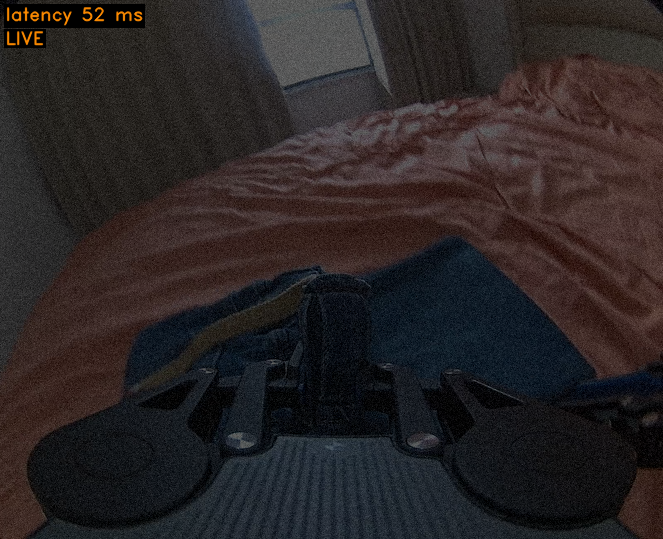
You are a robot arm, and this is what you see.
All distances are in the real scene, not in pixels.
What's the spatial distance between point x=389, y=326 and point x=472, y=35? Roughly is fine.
Around 2038 mm.

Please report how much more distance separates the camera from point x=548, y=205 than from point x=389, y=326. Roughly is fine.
Around 80 mm.

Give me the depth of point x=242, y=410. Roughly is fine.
Around 72 mm.

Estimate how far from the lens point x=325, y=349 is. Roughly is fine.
Around 111 mm.

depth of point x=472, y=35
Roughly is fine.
Around 1332 mm.

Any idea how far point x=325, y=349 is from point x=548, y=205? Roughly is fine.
Around 416 mm.

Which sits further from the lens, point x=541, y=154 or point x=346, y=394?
Point x=541, y=154.

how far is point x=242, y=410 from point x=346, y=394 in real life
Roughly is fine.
Around 49 mm.

